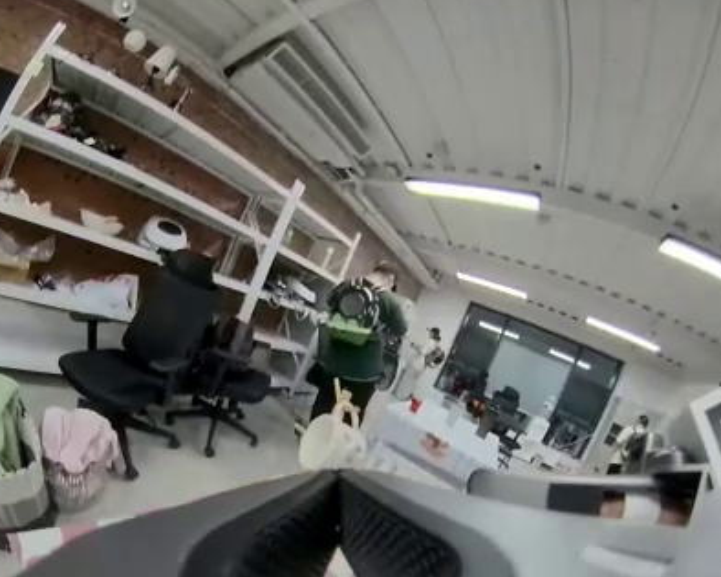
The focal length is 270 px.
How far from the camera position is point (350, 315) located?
1.799 meters

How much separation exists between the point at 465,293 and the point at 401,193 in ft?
9.474

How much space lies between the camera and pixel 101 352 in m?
1.046

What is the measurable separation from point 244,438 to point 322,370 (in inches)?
36.99

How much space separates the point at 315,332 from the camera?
2.925 m

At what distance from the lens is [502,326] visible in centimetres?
518.8

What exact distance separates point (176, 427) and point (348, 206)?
10.827 ft

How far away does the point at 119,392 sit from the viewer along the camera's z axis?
85.8cm

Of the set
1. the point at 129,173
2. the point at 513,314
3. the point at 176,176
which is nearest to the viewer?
the point at 129,173

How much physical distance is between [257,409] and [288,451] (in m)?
0.613

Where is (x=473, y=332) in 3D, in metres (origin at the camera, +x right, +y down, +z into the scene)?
(2.303, 0.843, 5.414)

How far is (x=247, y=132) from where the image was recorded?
236.1 cm

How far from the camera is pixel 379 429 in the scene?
123.7 cm

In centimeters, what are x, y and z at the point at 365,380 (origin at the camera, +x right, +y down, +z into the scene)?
(4.1, 66.5, 193.1)

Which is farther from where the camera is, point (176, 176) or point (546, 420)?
point (546, 420)

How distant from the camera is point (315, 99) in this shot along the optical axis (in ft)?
6.621

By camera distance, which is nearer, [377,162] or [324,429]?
[324,429]

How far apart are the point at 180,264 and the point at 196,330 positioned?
41.4 cm

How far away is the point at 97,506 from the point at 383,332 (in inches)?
75.57

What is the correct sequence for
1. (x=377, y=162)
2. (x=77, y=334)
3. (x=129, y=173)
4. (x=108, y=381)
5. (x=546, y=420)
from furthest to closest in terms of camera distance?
(x=546, y=420)
(x=377, y=162)
(x=77, y=334)
(x=129, y=173)
(x=108, y=381)

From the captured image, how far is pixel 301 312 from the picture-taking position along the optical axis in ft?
8.633

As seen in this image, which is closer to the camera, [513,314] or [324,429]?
[324,429]

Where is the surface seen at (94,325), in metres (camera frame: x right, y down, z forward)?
(-1.352, 0.132, 1.026)
